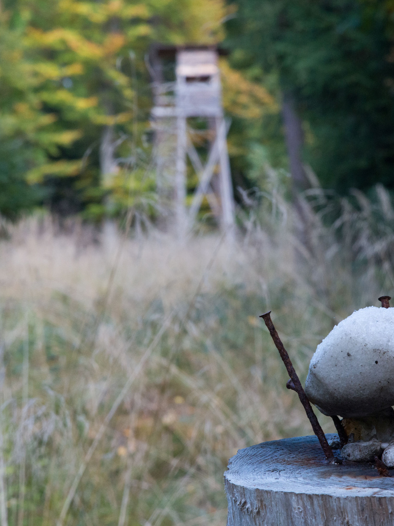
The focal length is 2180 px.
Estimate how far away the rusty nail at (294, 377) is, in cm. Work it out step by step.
Edge pixels: (263, 313), (329, 462)
Actual size ≈ 12.8 cm
Apparent size = √((329 − 263)² + (462 − 313)²) = 163 px
Distance = focal length × actual size ÷ apparent size = 2180 × 12.8 ÷ 163 = 171.2 cm
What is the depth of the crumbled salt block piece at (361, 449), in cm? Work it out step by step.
Edge pixels: (341, 456), (383, 449)
Actual size ≈ 3.3 cm
Apparent size = √((383 − 341)² + (456 − 449)²) = 43 px
Distance = focal length × actual size ÷ apparent size = 2180 × 3.3 ÷ 43 = 167.3 cm
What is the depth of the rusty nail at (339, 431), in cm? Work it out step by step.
Edge pixels: (334, 415), (344, 445)
Actual size ≈ 2.5 cm
Apparent size = √((344 − 334)² + (445 − 415)²) = 32 px
Distance = focal length × actual size ÷ apparent size = 2180 × 2.5 ÷ 32 = 170.3 cm
